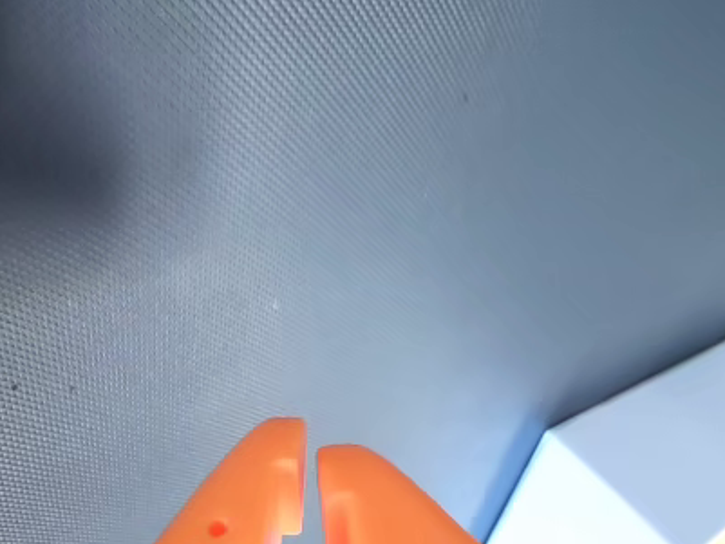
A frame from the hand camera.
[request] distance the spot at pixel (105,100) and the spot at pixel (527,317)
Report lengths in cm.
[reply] Approximately 21.4cm.
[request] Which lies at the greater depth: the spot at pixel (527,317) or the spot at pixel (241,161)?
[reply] The spot at pixel (527,317).
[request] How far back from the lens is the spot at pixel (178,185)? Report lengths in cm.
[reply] Approximately 14.3cm.
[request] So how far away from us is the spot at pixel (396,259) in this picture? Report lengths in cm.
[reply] Approximately 20.9cm.
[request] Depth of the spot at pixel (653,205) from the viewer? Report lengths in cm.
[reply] Approximately 29.6cm.
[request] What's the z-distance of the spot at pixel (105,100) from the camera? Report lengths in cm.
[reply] Approximately 12.2cm.
